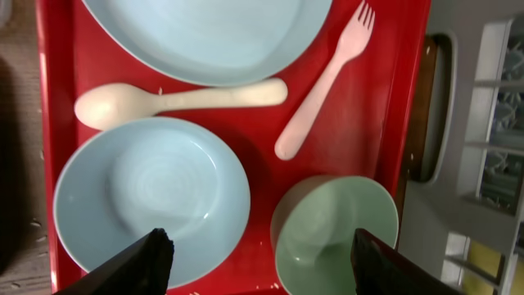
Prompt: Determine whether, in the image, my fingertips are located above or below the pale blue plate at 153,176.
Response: below

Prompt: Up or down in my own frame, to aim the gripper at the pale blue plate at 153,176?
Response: down

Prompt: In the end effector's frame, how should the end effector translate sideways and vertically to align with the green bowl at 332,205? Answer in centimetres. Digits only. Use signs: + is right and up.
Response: 6.9, -9.3

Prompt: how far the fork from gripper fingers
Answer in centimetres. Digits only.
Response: 20.4

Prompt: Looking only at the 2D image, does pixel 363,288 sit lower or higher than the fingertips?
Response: lower

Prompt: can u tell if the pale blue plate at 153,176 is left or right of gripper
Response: left

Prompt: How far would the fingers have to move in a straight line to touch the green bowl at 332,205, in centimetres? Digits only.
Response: 18.1

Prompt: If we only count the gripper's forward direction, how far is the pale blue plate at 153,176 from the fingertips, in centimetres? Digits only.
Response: 10.7

